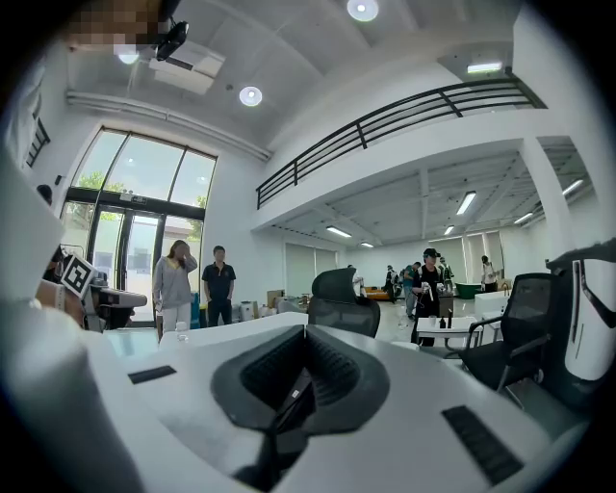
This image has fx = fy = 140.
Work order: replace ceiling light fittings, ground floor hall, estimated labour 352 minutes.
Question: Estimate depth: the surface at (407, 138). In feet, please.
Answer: 4

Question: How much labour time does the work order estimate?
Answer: The work order estimates 352 minutes of labour.

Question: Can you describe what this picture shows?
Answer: A fisheye view shows a bright, white-walled room with a mezzanine, tall windows, office chairs and several people standing around.

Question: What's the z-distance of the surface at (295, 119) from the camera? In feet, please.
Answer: 9

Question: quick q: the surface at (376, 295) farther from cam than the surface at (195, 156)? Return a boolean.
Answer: True

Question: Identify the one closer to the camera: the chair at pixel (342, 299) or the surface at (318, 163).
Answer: chair at pixel (342, 299)

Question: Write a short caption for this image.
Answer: People in a bright two-level workspace

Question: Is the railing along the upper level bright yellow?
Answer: No, it's black.

